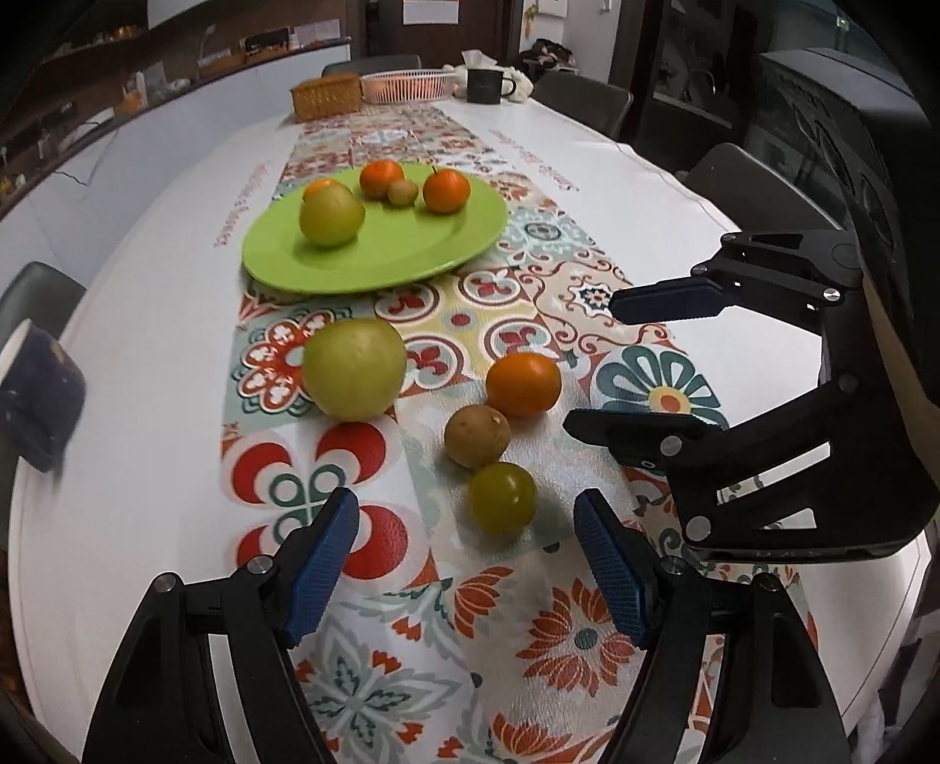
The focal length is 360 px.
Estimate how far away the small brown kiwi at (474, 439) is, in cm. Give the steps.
Real size ≈ 2.7 cm
Opposite edges: (462, 465), (490, 407)
Apparent size = sqrt((490 - 462)^2 + (465 - 407)^2) = 64 px
Depth = focal length * real size / apparent size = 360 * 2.7 / 64 = 15.2 cm
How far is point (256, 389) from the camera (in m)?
0.18
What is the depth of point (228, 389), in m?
0.18
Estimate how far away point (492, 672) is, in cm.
11.3
